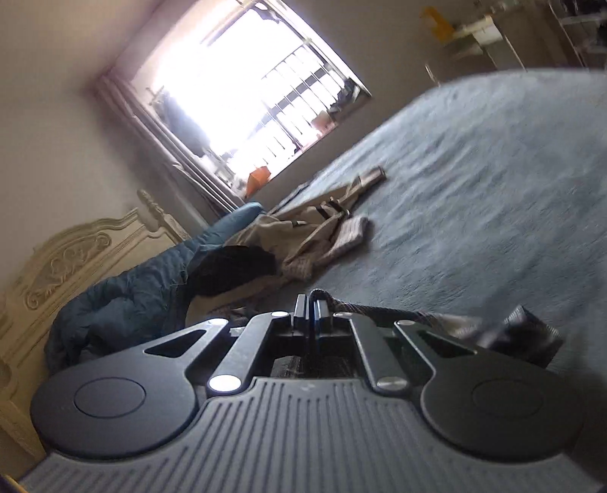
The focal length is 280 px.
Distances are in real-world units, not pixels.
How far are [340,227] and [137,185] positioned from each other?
2309 mm

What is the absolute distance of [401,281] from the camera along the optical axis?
373 mm

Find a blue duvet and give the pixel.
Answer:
[132, 291]

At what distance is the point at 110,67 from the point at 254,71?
167.5 centimetres

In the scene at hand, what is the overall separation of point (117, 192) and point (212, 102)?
1311mm

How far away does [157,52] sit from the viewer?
213.8 cm

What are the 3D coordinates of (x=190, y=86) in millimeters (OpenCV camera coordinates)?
(-1227, -1616, 2417)

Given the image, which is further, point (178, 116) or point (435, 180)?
point (178, 116)

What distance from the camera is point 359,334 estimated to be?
3.27 inches

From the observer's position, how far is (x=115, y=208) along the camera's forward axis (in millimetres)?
1859

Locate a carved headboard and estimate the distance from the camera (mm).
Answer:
(68, 258), 1215 mm

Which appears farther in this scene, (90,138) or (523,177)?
(90,138)

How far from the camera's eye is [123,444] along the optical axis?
3.5 centimetres

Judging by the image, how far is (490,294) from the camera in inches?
9.38

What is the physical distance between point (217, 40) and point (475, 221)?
2.944 m

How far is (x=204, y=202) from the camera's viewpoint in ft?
8.320

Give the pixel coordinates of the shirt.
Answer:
(511, 330)

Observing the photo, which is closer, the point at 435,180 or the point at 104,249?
the point at 435,180

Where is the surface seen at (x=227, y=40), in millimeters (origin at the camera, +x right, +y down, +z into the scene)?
(-812, -1999, 2190)

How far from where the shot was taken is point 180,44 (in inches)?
83.49
